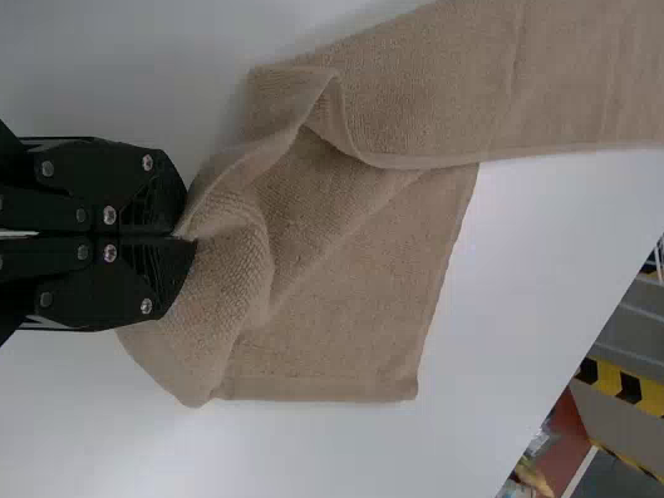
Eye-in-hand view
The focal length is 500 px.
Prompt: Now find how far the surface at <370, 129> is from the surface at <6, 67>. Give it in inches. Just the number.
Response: 7.5

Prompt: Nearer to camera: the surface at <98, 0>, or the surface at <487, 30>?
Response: surface at <98, 0>

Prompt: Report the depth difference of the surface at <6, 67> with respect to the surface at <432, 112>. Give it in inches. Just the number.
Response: -4.5

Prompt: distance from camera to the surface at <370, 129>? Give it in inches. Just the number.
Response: 12.3

